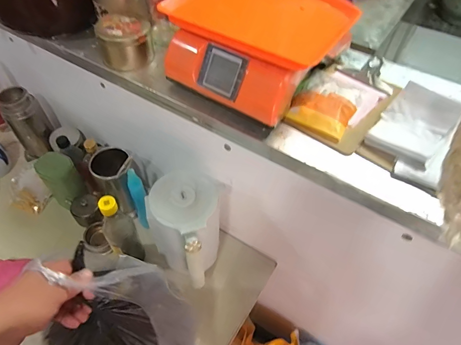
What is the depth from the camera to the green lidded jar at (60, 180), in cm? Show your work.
Edge pixels: (35, 160), (69, 209)
True span across the line of sight ≈ 14.4 cm
Apparent span = √((69 − 35)² + (209 − 160)²) = 60 px
Focal length ≈ 340 px
Depth = focal length × true span ÷ apparent span = 340 × 14.4 ÷ 60 = 81.6 cm
